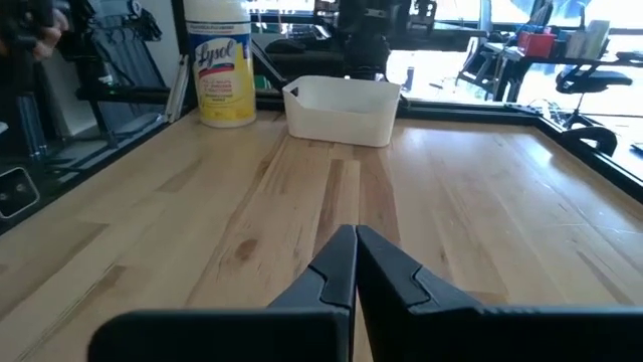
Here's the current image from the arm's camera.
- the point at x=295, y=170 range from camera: 47.1 centimetres
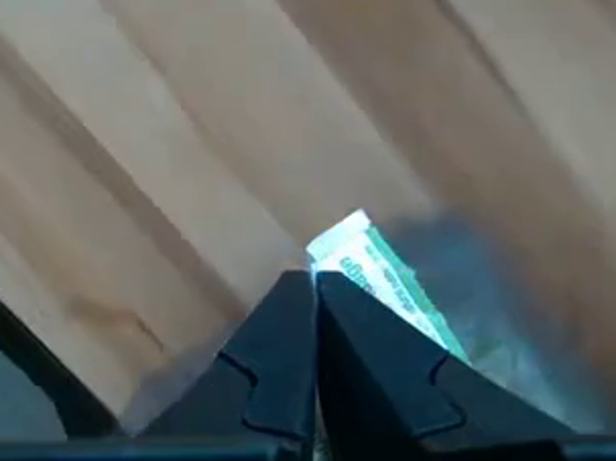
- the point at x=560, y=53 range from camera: 21.7 centimetres
